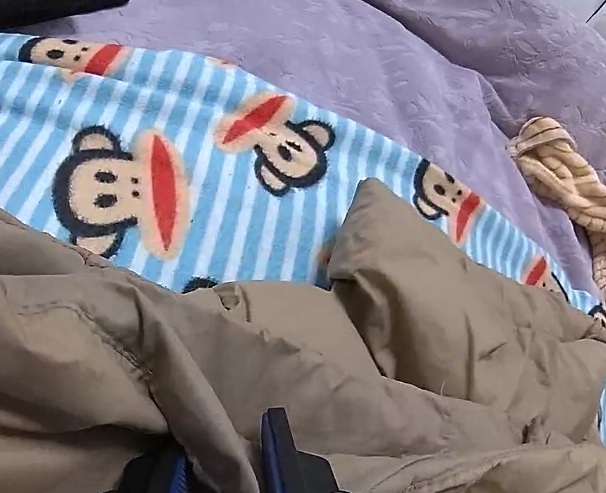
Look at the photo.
Operator: What depth would a depth sensor at the camera report for the blue striped monkey-print blanket seen at [99, 130]? Use a full sentence.
Robot: The depth of the blue striped monkey-print blanket seen at [99, 130] is 0.214 meters.
Operator: camera to pixel [502, 408] distance pls
Use a full sentence.
Robot: In this image, the depth of pixel [502, 408] is roughly 0.188 meters.
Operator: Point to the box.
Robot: I don't see the box anywhere in the frame.
Operator: Find the purple quilt. Give the pixel, then the depth in metres.
Robot: [361, 11], 0.541 meters
Operator: Point to a tan padded jacket.
Robot: [30, 385]
